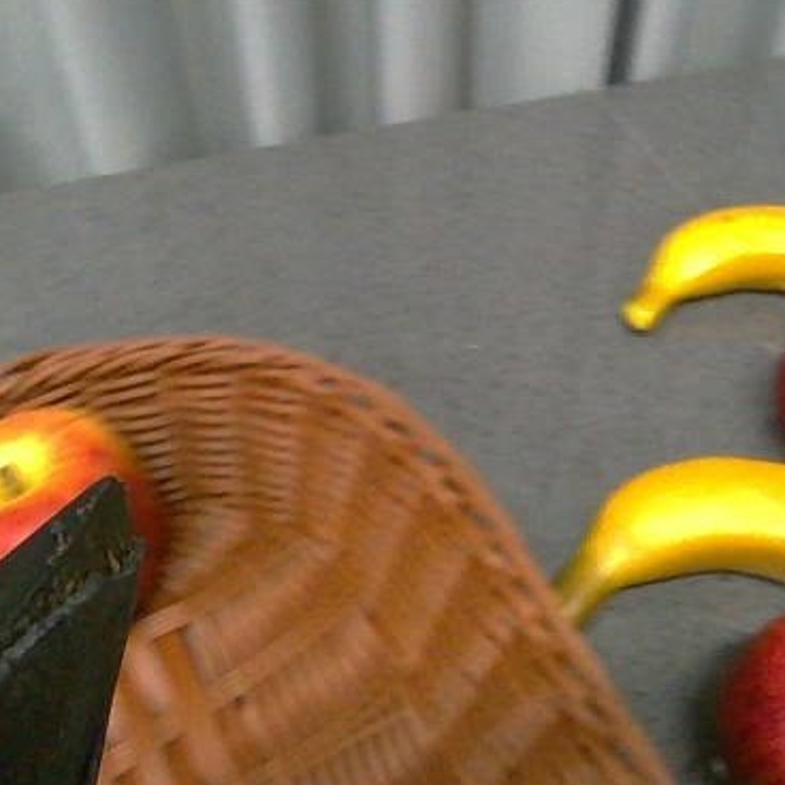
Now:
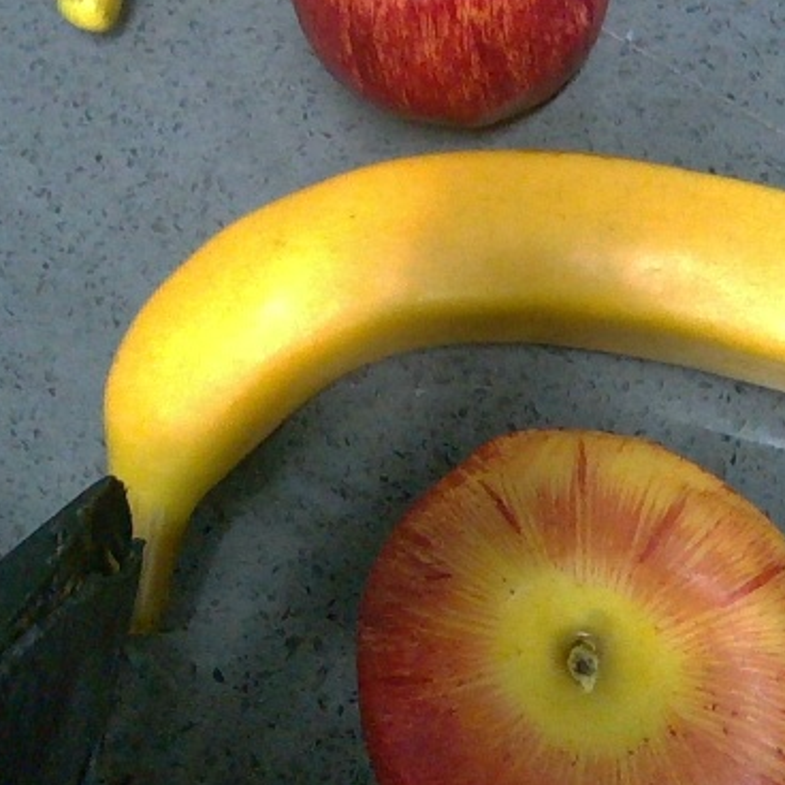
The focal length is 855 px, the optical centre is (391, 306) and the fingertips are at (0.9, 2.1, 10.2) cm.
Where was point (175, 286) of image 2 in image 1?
[670, 470]
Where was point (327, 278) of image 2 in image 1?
[763, 508]
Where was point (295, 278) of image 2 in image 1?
[745, 499]
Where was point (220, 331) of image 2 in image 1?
[690, 503]
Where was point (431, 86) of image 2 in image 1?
out of view
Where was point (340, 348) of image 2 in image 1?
[746, 551]
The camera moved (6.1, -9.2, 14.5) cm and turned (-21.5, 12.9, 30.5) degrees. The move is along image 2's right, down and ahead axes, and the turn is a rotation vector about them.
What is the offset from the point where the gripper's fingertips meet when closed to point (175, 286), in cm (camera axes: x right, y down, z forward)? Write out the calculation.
Same point in image 1: (670, 470)
Lens distortion: small
With the camera's turn undone = (670, 470) rotated by (21.5, -12.9, -30.5) degrees = (438, 47)
Shift in x = 438 - 175 = 263 px
Pixels from centre = 438 - 391 = 47 px
Depth = (focal length × move right - pixels from centre × move ahead) / shift = (855 × 6.1 - 47 × 14.5) / 263 = (5215.5 - 681.5) / 263 = 4534 / 263 = 17.2 cm
Right of the camera = (x - centre x) × depth / focal length = (175 - 391) × 17.2 / 855 = -4.3 cm
Down from the camera = (y - centre y) × depth / focal length = (286 - 306) × 17.2 / 855 = -0.4 cm
From the fingertips = (right, down, depth) - fingertips = (-4.3, -0.4, 17.2) - (0.9, 2.1, 10.2) = (-5.2, -2.5, 7.0) cm
Would the fingertips close on that exact spot? no
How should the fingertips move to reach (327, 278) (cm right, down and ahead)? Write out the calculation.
Same point in image 1: (763, 508)
Lens distortion: small
With the camera's turn undone = (763, 508) rotated by (21.5, -12.9, -30.5) degrees = (528, 36)
Shift in y = 36 - 278 = -242 px
Pixels from centre = 36 - 306 = -270 px
Depth = (focal length × move down - pixels from centre × move ahead) / shift = (855 × (-9.2) - (-270) × 14.5) / (-242) = (-7866 - (-3915)) / (-242) = -3951 / (-242) = 16.3 cm
Right of the camera = (x - centre x) × depth / focal length = (327 - 391) × 16.3 / 855 = -1.2 cm
Down from the camera = (y - centre y) × depth / focal length = (278 - 306) × 16.3 / 855 = -0.5 cm
From the fingertips = (right, down, depth) - fingertips = (-1.2, -0.5, 16.3) - (0.9, 2.1, 10.2) = (-2.1, -2.6, 6.1) cm
Would the fingertips close on that exact spot? no
